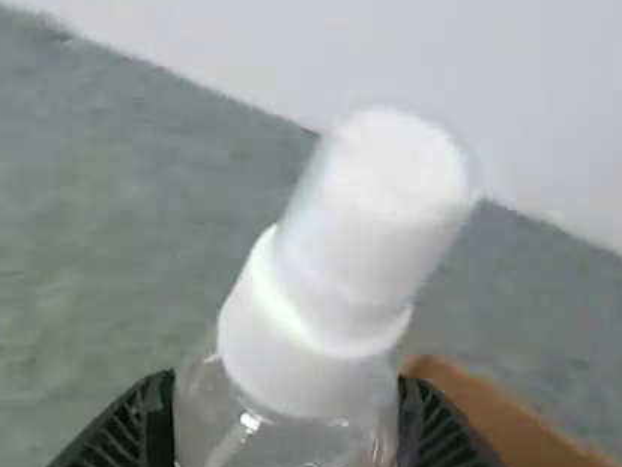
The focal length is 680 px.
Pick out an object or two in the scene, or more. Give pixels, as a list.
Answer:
- clear bottle (280,446)

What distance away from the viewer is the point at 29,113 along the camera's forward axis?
0.48 metres

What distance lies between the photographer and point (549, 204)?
1.832ft

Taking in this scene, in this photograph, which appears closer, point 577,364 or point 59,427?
point 59,427

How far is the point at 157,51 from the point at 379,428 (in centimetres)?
52.7

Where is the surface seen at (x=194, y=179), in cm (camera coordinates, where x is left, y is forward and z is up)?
(8.1, 47.2, 3.7)

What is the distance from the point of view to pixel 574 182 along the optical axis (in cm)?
53.8

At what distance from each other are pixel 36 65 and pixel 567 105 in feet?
1.31

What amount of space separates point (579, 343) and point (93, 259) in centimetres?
31.7

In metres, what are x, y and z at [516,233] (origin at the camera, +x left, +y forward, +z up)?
(-0.159, 0.524, 0.000)

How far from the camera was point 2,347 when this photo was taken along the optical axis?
34.3 centimetres

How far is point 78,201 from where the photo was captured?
0.43 m

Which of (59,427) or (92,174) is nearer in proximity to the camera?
(59,427)

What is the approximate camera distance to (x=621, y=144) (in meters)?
0.50

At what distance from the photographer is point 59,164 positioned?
0.45 meters

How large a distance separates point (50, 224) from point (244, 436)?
323 millimetres

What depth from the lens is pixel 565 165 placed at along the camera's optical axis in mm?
532
